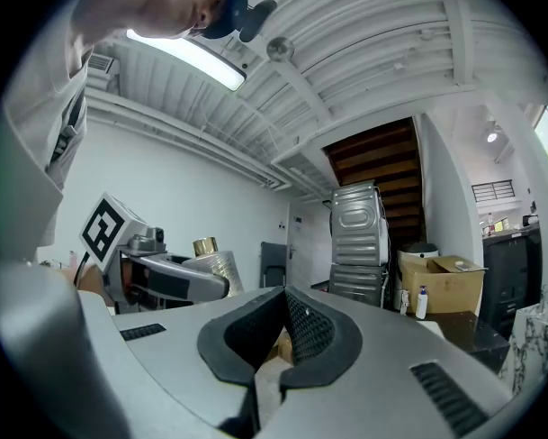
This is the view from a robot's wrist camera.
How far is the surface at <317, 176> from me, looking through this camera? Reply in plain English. The surface at <317, 176> lies at roughly 274.9 centimeters from the camera.
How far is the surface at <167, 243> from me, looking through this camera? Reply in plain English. The surface at <167, 243> lies at roughly 147.7 centimeters from the camera.
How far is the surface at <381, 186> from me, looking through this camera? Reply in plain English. The surface at <381, 186> lies at roughly 170.7 centimeters from the camera.
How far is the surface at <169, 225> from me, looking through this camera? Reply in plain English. The surface at <169, 225> lies at roughly 152.6 centimeters from the camera.
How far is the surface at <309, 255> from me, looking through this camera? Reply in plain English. The surface at <309, 255> lies at roughly 343.9 centimeters from the camera.
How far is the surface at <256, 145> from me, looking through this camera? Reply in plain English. The surface at <256, 145> lies at roughly 207.2 centimeters from the camera.
